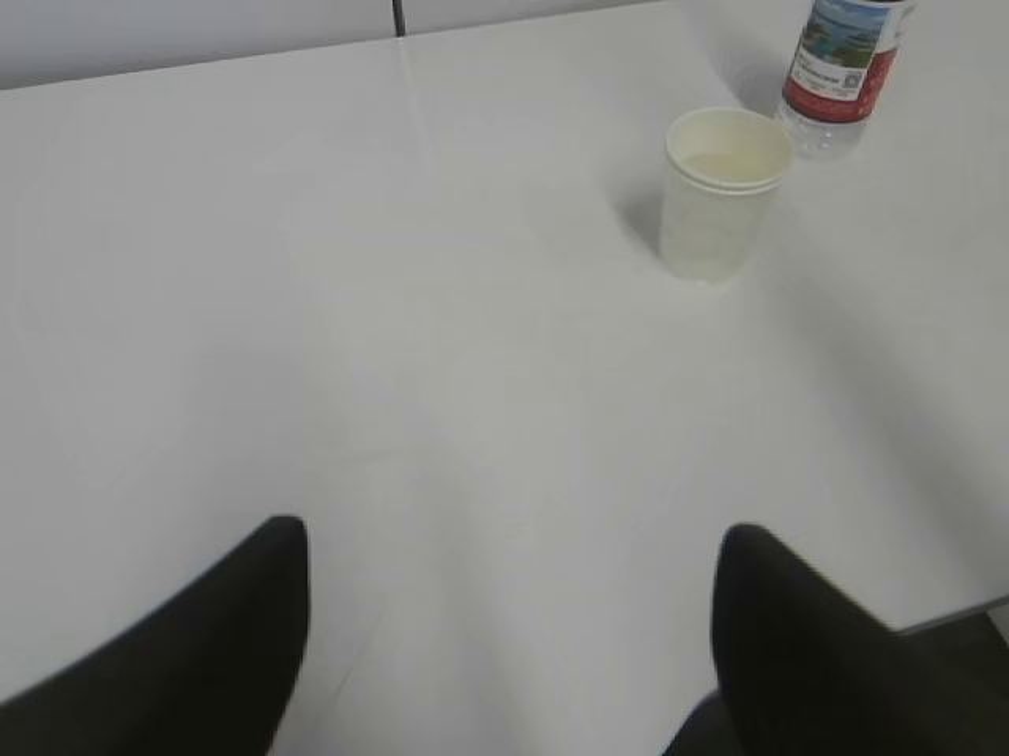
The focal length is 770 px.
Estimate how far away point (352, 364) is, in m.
0.44
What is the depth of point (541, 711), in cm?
32.0
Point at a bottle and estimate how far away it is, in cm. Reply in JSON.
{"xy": [834, 77], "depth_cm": 51.1}
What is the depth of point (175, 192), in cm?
53.8
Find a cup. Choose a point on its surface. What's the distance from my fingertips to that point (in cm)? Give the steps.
Where the fingertips would meet: at (519, 556), depth ≈ 12.0 cm
Cup: at (721, 194), depth ≈ 42.4 cm
Forward = object depth - fingertip depth = 42.4 - 12.0 = 30.4 cm
Right of the fingertips ≈ 11.6 cm
Down from the fingertips ≈ -11.8 cm
Distance = √(forward² + right² + down²) = √(30.4² + 11.6² + (-11.8)²) = 34.6 cm
